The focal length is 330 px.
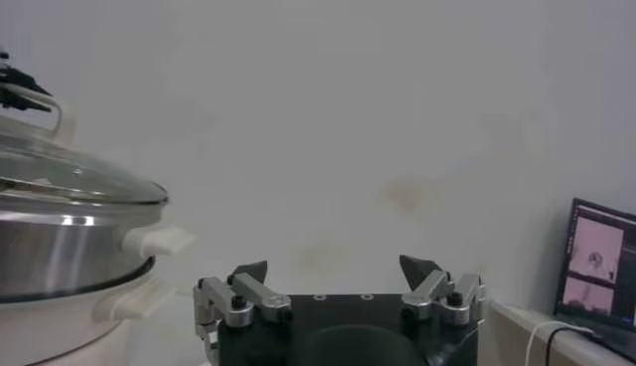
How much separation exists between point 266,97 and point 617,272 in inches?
32.36

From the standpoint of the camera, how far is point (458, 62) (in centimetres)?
70.2

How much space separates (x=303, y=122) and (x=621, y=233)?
715 mm

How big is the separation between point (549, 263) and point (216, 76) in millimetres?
833

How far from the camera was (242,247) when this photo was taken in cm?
68.2

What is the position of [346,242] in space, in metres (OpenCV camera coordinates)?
(0.054, 0.112, 0.693)

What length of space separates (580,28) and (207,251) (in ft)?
3.11

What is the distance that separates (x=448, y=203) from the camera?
70.6 cm

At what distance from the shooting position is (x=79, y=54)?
25.97 inches

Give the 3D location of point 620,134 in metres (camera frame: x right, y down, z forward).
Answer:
(0.679, -0.123, 0.734)

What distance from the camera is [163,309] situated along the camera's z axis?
22.22 inches

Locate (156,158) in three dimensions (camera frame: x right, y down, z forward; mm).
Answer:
(-340, -63, 676)

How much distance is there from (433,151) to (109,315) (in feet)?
2.06

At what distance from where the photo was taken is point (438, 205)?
704mm

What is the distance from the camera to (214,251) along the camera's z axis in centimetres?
67.8

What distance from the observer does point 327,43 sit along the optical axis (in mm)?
685

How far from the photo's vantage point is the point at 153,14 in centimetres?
67.1

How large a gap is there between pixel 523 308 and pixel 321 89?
0.65 m
